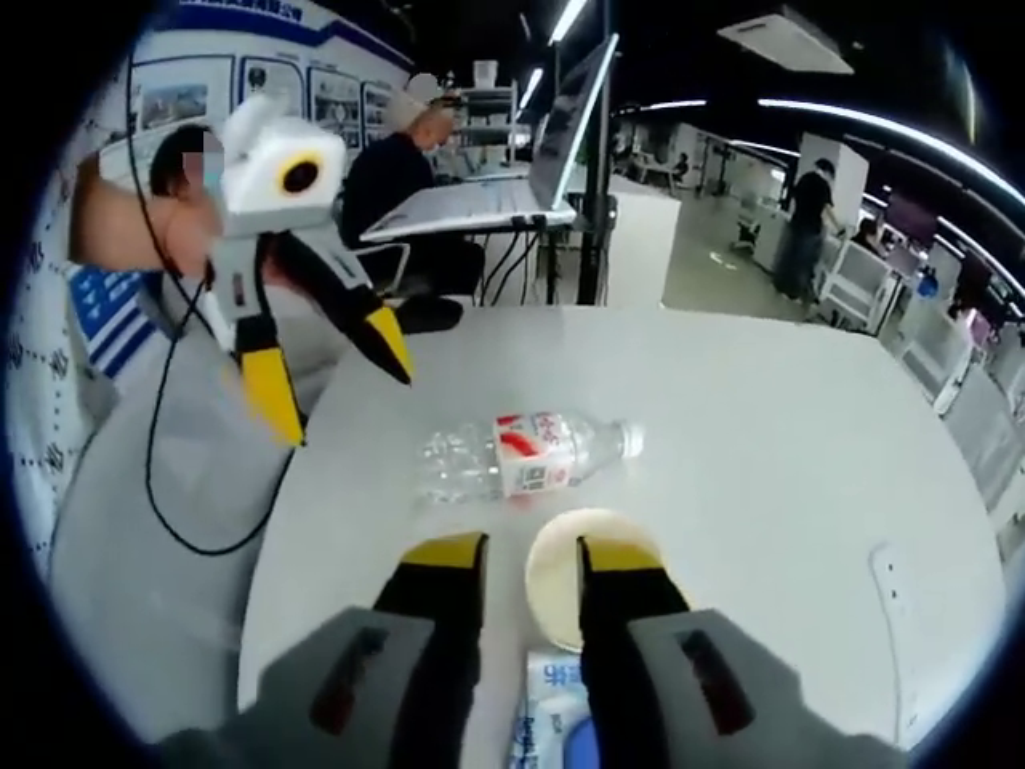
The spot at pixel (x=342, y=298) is 155 millimetres above the work surface.
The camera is 236 millimetres above the work surface.
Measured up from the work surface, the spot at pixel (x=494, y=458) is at 47 millimetres.
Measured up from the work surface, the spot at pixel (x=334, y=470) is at 0 millimetres.
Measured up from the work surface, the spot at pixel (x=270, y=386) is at 155 millimetres.
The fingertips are 109 millimetres off the work surface.
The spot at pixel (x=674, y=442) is 0 millimetres above the work surface.
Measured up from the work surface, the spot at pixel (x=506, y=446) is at 55 millimetres.
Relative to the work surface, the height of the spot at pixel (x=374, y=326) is 139 millimetres.
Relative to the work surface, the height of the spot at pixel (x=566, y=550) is 80 millimetres.
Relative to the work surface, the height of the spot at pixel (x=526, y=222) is 140 millimetres.
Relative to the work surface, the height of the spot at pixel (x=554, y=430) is 55 millimetres.
